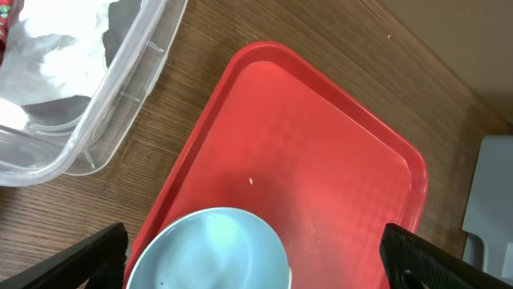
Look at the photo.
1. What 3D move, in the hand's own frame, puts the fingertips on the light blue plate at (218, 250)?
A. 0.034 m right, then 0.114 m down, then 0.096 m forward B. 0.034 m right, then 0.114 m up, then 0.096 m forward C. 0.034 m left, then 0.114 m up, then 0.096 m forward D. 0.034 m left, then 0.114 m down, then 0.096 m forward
D
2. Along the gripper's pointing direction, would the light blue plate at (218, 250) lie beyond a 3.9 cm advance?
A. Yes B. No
A
